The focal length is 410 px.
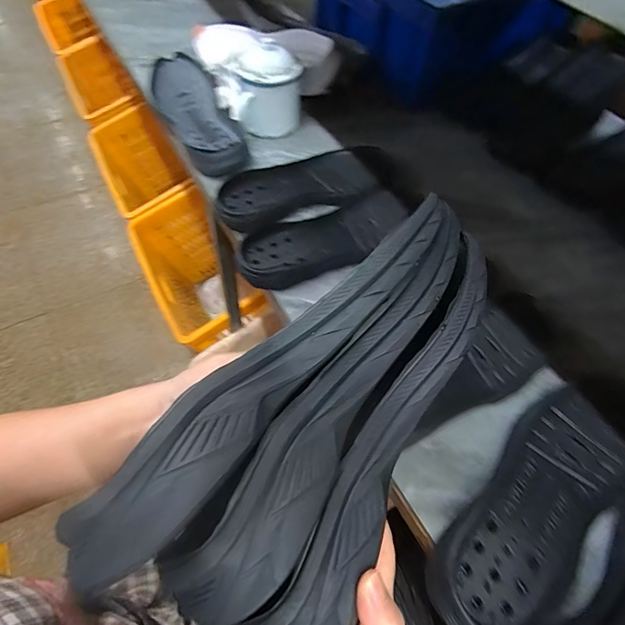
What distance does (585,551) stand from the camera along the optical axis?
1.232 feet

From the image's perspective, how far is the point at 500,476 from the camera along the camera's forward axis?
41.8cm

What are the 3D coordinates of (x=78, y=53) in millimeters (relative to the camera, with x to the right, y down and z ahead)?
(-964, -1066, 1704)

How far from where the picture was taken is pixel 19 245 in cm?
173.3

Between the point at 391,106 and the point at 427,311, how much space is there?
1.979ft

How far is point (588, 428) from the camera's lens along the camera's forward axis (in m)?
0.452

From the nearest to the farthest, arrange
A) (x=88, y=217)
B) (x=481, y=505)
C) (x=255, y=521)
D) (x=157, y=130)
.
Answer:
1. (x=255, y=521)
2. (x=481, y=505)
3. (x=157, y=130)
4. (x=88, y=217)

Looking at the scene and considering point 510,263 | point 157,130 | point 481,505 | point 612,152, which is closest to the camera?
point 481,505

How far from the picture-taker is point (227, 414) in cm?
21.2

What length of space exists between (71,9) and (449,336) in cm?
240.2

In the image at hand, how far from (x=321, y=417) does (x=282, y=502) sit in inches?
1.94

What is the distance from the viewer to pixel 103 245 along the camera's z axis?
1739 millimetres

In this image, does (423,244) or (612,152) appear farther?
(612,152)

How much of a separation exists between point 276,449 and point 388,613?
100 millimetres

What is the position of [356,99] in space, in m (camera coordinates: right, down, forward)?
(0.080, -0.388, 0.754)

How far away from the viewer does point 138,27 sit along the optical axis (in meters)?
0.904

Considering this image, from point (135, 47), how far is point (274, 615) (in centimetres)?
103.5

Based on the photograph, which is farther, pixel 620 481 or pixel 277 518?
pixel 620 481

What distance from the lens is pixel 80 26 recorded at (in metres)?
1.953

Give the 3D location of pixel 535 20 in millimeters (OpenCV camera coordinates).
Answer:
(399, -524, 741)

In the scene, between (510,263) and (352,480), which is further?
(510,263)

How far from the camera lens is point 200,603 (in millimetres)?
200

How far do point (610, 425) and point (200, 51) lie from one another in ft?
3.101
